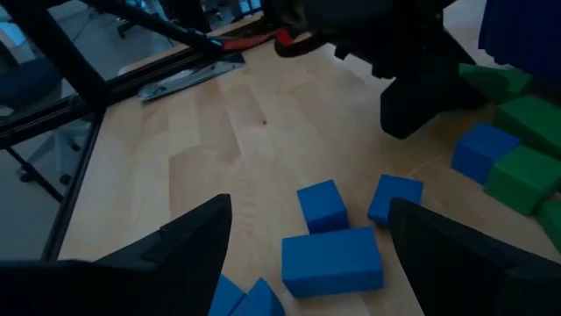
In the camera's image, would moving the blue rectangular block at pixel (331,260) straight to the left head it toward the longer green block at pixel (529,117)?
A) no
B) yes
A
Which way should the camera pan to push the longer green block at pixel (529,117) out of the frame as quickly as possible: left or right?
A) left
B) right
A
